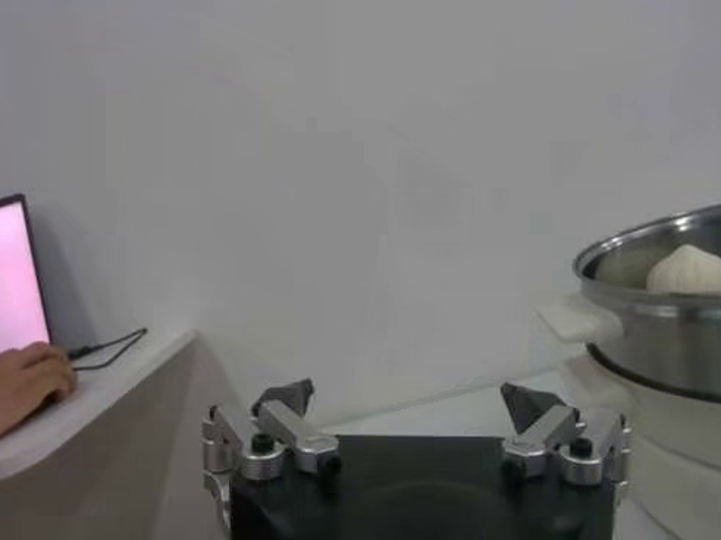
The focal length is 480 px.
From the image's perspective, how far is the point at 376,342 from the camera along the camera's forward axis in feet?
2.390

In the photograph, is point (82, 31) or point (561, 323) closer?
point (561, 323)

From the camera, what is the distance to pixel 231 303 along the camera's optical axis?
0.740m

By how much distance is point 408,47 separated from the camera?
25.58 inches

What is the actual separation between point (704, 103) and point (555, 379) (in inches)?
16.73

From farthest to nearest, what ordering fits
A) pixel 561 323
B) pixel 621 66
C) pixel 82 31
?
pixel 82 31, pixel 621 66, pixel 561 323

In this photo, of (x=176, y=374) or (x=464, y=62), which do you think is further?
(x=176, y=374)

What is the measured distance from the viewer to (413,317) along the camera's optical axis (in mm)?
716

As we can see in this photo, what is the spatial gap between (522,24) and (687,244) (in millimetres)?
359

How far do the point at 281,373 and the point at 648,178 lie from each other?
23.81 inches

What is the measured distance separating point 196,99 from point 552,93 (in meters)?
0.494

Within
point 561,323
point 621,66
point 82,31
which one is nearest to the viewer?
point 561,323

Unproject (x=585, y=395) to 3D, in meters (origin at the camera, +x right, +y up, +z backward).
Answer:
(0.181, -0.101, -0.376)

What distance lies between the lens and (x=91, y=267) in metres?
0.752

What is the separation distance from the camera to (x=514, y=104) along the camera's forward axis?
648mm

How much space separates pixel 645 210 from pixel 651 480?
0.417 meters

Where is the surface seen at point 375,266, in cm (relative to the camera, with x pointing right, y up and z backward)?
(2.3, 0.5, -70.8)

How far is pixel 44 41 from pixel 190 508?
0.743 meters

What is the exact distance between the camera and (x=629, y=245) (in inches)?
18.70

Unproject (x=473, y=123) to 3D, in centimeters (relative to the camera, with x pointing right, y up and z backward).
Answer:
(15.7, 20.1, -65.8)

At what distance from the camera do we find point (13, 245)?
0.729 meters

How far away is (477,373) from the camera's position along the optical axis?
2.368 ft

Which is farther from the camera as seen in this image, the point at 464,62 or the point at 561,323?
the point at 464,62
